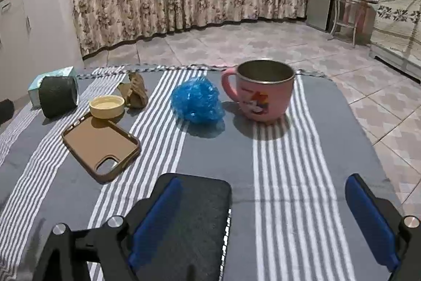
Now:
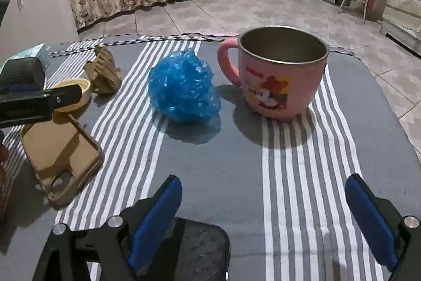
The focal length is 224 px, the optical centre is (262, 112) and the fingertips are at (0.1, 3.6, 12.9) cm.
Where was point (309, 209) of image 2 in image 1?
[285, 175]
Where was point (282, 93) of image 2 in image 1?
[265, 103]
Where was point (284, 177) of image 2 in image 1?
[268, 157]
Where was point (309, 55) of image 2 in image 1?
[282, 76]
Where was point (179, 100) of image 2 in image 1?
[197, 109]
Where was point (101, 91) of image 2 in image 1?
[132, 105]
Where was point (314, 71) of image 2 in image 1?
[286, 87]
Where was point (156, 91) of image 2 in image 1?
[181, 103]
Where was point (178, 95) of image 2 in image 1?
[197, 105]
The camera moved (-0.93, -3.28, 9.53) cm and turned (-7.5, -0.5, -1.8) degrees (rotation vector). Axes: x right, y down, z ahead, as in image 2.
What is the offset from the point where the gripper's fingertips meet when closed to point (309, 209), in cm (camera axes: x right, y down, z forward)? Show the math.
Match in image 1: (285, 175)
Lens distortion: too large to triangulate
Depth ≈ 15.1 cm
Right of the camera ≈ 3.5 cm
Down from the camera ≈ 7.1 cm
From the fingertips = (right, down, depth) − fingertips = (3.5, 7.1, 15.1) − (0.1, 3.6, 12.9) = (3.4, 3.5, 2.2) cm
Would the fingertips close on that exact spot? no
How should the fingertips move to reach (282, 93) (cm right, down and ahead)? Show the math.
Match in image 1: (265, 103)
Lens distortion: small
Without the rotation = (265, 103) rotated by (7.5, 0.5, 1.8) degrees = (268, 73)
Disparity in y = 73 − 93 = -20 px
Pixels from centre = 73 − 112 = -39 px
Depth = (focal length × move down − pixels from centre × move ahead) / disparity = (224 × (-3.28) − (-39) × 9.53) / (-20) = (-734.72 − (-371.67)) / (-20) = -363.05 / (-20) = 18.2 cm
Right of the camera = (x − centre x) × depth / focal length = (282 − 262) × 18.2 / 224 = 1.6 cm
Down from the camera = (y − centre y) × depth / focal length = (93 − 112) × 18.2 / 224 = -1.5 cm
From the fingertips = (right, down, depth) − fingertips = (1.6, -1.5, 18.2) − (0.1, 3.6, 12.9) = (1.5, -5.1, 5.3) cm
Would the fingertips close on that exact spot? no
